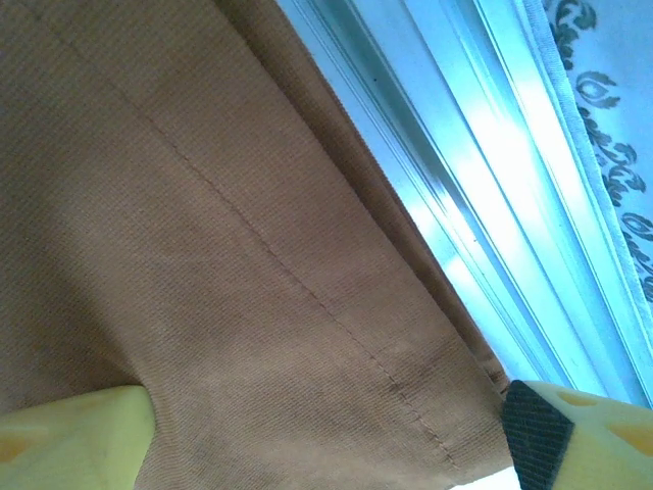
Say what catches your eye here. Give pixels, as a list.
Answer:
- metal frame rail [490, 154]
- pants [204, 255]

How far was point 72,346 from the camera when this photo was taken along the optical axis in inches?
3.46

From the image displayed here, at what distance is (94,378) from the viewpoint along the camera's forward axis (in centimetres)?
9.1

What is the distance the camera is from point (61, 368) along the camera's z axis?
8.9 cm
